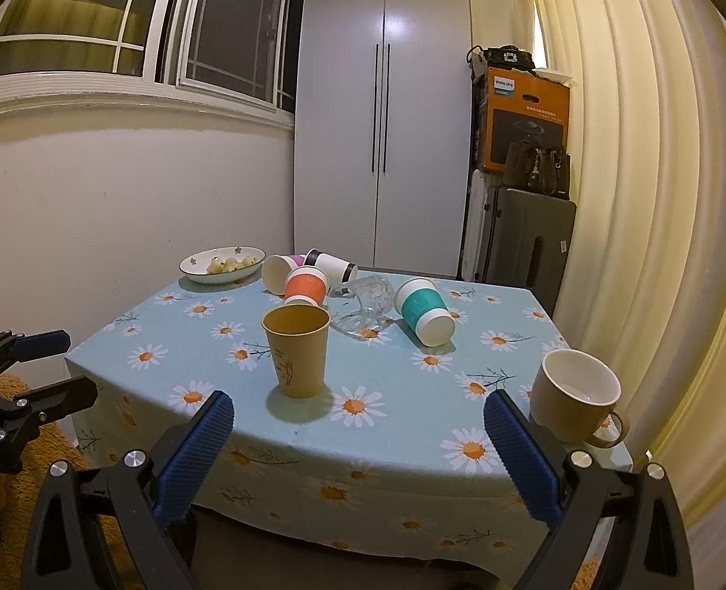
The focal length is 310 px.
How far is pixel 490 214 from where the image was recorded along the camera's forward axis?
1329 mm

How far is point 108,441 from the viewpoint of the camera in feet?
1.148

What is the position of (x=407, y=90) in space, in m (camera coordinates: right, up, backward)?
(0.252, 1.139, -1.452)

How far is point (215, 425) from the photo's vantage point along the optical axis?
89 millimetres

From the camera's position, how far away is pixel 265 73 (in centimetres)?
130.4

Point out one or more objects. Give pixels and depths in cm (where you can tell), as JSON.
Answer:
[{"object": "pink cup", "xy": [279, 272], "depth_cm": 56.4}, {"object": "orange-sleeved cup", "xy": [304, 287], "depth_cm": 46.8}, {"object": "daisy tablecloth", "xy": [411, 403], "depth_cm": 32.7}, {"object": "tan mug", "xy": [578, 395]}, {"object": "brown paper cup", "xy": [296, 349], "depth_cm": 29.5}, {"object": "black-and-white cup", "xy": [332, 264], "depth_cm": 58.1}]

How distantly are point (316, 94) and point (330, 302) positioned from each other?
155.9cm

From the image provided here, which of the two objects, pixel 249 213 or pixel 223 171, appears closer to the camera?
pixel 223 171

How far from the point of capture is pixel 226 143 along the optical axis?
3.606 feet

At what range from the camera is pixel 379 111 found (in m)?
1.528

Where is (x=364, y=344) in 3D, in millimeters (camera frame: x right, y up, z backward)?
(2, -70, -436)

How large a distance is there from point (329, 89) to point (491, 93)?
0.901 meters

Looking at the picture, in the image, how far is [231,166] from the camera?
1.183 m

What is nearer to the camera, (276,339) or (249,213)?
(276,339)

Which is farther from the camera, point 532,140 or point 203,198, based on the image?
point 532,140

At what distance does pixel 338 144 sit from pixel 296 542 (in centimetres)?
179.7

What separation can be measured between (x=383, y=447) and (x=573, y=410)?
0.613 feet

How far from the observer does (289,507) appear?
309 mm
